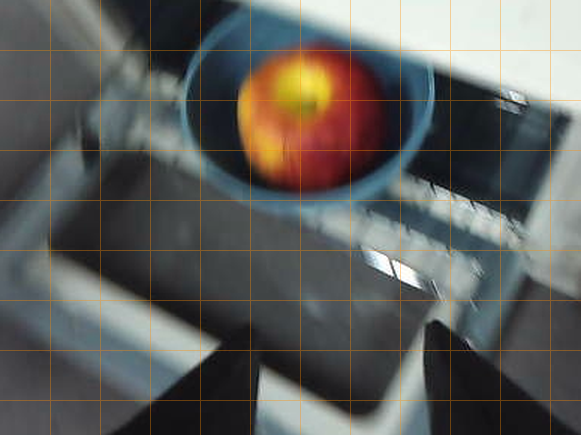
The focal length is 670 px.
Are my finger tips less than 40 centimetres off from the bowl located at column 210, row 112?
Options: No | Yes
Yes

